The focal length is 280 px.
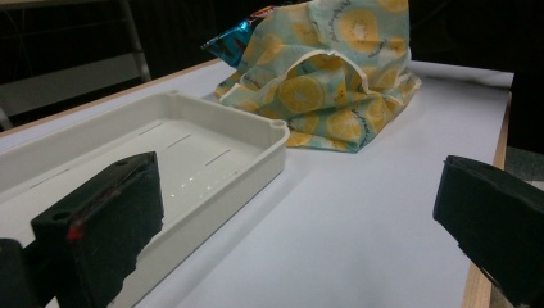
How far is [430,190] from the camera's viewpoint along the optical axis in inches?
9.46

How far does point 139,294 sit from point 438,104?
0.411 metres

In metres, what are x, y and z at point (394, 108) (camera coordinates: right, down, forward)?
(0.151, -0.056, 0.342)

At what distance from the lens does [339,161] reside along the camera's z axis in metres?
0.284

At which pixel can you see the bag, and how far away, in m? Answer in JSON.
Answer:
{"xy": [334, 96], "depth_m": 0.296}

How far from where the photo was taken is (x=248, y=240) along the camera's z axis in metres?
0.203

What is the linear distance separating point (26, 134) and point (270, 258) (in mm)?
375

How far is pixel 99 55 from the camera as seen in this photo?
5.184ft

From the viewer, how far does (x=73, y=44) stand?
57.60 inches

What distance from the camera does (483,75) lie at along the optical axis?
0.478m

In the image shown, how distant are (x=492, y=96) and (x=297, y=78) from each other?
0.312 metres

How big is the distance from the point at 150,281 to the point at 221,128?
186mm

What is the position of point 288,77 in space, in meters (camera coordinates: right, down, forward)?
(0.017, -0.082, 0.298)

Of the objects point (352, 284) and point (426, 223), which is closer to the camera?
point (352, 284)

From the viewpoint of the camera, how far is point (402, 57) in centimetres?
31.5

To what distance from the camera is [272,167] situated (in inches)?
9.81

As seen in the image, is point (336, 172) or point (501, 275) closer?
point (501, 275)

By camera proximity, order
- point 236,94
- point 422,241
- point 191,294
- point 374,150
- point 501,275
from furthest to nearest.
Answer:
point 236,94, point 374,150, point 422,241, point 191,294, point 501,275
